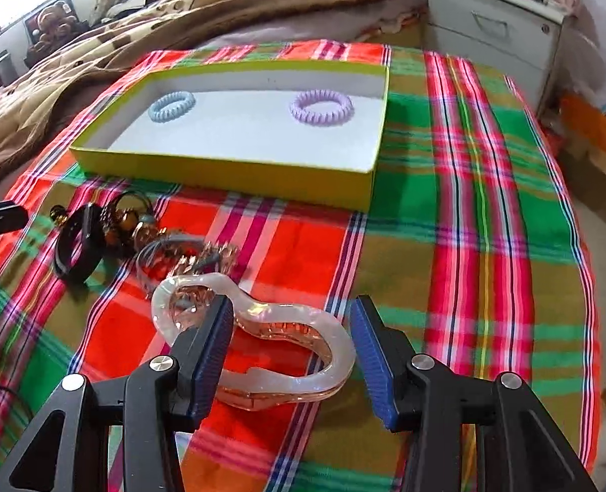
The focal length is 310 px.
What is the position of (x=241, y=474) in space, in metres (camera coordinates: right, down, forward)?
(-0.026, 0.105, 0.111)

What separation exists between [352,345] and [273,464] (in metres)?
0.07

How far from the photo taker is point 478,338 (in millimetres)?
138

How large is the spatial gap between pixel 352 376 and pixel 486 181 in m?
0.16

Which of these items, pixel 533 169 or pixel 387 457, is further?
pixel 533 169

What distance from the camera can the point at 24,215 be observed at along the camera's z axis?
170 millimetres

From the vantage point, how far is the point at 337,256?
0.568 feet

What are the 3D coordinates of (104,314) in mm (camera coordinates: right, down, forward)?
(-122, 45, 161)

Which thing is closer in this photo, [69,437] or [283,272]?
[69,437]

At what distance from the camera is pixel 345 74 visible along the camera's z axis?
258 mm

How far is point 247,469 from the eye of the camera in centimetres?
11.3

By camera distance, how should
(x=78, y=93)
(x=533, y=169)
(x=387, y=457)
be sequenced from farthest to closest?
(x=78, y=93), (x=533, y=169), (x=387, y=457)

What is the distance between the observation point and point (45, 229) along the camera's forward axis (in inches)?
8.37

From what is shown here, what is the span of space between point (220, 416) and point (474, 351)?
0.13 m

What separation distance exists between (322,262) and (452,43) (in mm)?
856

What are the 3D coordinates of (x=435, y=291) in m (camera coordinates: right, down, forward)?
(0.071, 0.025, 0.155)

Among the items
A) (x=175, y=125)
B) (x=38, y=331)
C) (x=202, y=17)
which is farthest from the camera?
(x=202, y=17)

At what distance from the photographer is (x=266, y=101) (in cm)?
27.3

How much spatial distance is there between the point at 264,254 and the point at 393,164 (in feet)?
0.37

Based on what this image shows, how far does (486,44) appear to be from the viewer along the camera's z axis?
1.905 feet

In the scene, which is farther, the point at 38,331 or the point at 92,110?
the point at 92,110

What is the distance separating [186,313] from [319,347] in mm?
64

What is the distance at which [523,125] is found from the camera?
0.23m
